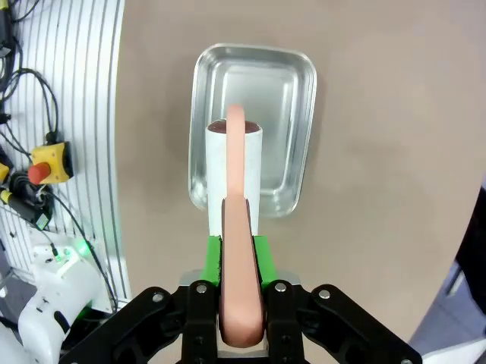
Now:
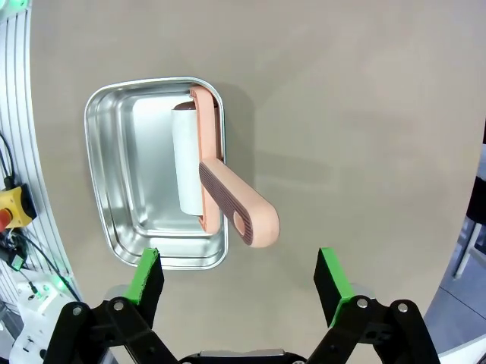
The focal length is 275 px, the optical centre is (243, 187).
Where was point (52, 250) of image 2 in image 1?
[82, 213]
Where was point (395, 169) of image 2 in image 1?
[424, 157]
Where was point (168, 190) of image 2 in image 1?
hidden
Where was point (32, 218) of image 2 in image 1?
[69, 177]
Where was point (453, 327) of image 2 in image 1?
[442, 345]
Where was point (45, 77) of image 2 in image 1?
[139, 32]
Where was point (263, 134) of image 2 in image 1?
[331, 112]
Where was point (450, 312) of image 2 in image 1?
[441, 329]
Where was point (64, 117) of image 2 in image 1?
[152, 71]
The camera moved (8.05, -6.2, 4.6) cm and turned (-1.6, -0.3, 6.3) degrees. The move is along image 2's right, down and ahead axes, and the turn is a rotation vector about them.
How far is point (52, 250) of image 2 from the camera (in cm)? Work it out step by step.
In image 1: (82, 213)
Lens distortion: too large to triangulate
Depth ≈ 51.2 cm
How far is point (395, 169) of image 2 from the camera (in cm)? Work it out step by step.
In image 1: (424, 157)
Lens distortion: too large to triangulate
Depth ≈ 29.5 cm
